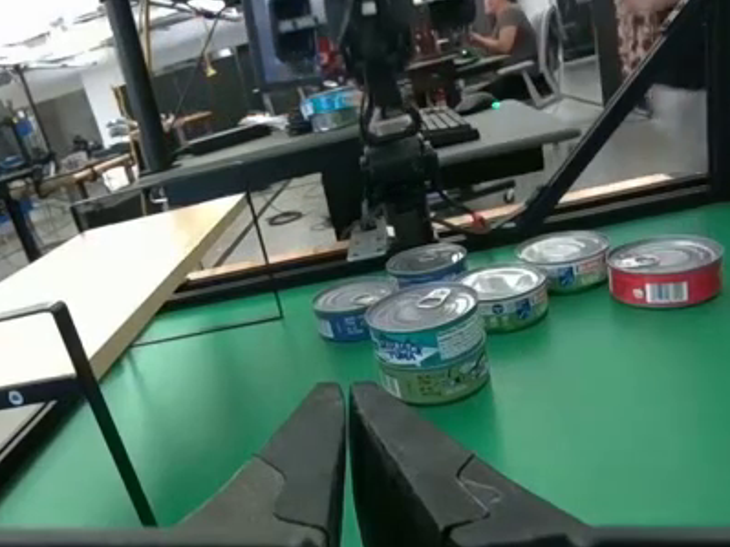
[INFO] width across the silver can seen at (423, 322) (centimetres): 7.6
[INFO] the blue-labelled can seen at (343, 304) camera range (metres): 0.585
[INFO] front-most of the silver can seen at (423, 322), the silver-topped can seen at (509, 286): silver can
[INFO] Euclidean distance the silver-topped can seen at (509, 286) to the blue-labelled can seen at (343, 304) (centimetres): 15.6
